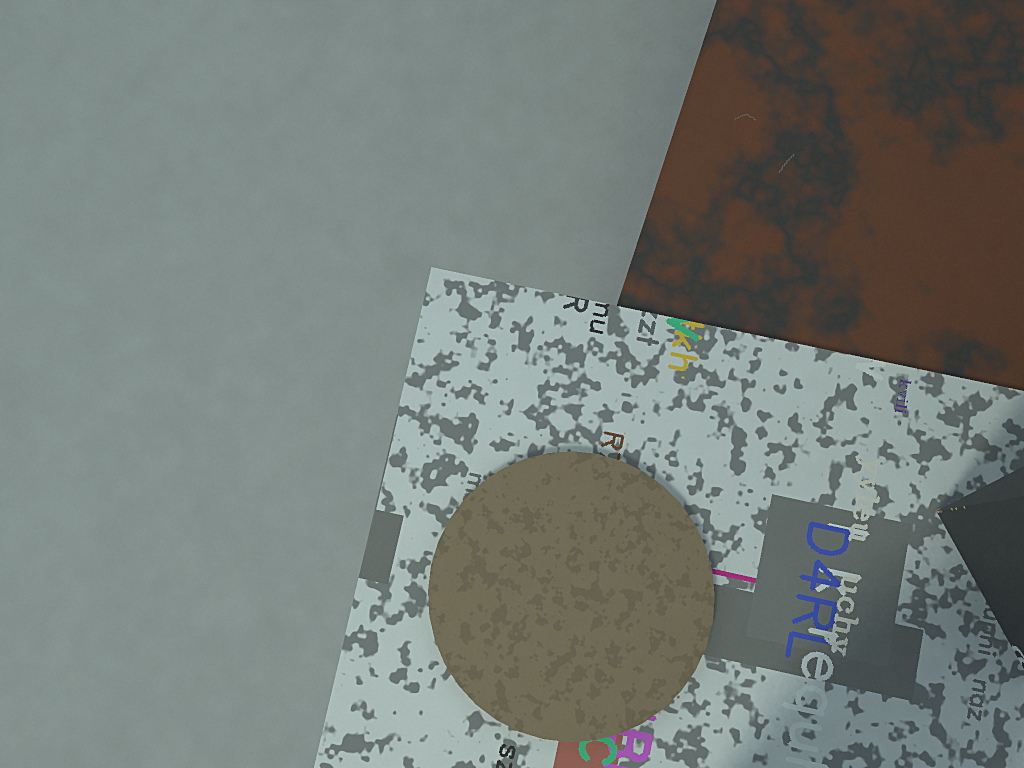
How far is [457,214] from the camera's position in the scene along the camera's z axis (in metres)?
1.12

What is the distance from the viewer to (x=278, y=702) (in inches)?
41.43

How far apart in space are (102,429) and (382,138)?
0.36 metres

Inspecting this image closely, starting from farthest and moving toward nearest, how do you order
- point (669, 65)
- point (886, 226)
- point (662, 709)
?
point (669, 65), point (886, 226), point (662, 709)

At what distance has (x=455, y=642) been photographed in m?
0.37

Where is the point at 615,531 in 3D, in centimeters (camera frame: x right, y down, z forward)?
(3.2, 4.5, 37.8)

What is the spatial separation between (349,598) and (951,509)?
0.76 metres

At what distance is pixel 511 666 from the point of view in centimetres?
37.2

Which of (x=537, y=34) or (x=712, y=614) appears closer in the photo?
(x=712, y=614)

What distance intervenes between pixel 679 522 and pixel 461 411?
7.6 cm

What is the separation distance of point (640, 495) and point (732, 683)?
63mm

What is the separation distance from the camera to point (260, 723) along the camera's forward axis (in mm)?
1050

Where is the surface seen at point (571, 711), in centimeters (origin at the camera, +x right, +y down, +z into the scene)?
(1.8, 9.8, 37.0)

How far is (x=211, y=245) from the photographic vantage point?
3.664ft

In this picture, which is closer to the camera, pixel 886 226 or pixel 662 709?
pixel 662 709

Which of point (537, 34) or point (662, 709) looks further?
point (537, 34)

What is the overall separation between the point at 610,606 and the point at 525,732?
1.78 inches

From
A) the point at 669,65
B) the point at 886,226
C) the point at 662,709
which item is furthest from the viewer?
the point at 669,65

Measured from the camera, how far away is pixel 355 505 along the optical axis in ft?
3.54

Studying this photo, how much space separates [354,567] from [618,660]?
72.1 cm

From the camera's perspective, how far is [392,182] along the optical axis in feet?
3.69

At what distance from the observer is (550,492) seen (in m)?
0.38

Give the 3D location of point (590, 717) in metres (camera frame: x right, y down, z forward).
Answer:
(0.024, 0.100, 0.370)
